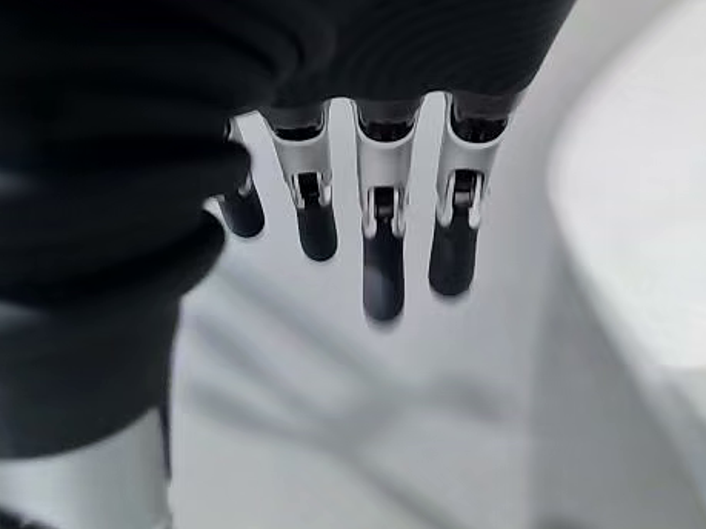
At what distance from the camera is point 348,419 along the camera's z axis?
0.597 metres

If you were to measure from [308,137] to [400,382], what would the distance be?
1.544ft

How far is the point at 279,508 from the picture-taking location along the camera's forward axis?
25.79 inches

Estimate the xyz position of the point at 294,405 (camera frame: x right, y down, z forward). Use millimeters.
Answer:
(-71, 172, 597)

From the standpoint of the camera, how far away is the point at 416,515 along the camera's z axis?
2.100 ft

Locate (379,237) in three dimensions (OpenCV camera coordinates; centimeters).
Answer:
(1.0, -1.0, 17.7)

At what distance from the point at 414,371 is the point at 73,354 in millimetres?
529

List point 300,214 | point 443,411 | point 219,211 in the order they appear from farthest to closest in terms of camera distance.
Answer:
point 443,411, point 219,211, point 300,214

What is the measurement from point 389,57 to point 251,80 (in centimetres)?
2.7

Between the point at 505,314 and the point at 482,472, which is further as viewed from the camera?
the point at 482,472

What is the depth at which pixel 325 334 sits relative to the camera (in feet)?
1.839

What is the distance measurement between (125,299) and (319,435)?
0.585m

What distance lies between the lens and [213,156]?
6.2 centimetres

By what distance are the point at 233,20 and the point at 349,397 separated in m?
0.566

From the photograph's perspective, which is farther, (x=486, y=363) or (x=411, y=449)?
(x=411, y=449)

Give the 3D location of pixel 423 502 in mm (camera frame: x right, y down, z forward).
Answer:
(93, 310, 630)

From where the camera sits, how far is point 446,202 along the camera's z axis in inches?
6.10

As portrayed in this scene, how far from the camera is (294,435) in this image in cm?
61.2

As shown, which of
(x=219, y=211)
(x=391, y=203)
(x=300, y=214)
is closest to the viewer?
(x=391, y=203)

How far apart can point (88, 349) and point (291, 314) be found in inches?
19.45

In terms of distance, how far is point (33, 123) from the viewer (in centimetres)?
4.7

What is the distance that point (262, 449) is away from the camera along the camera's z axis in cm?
62.3

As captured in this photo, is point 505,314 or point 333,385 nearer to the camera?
point 505,314
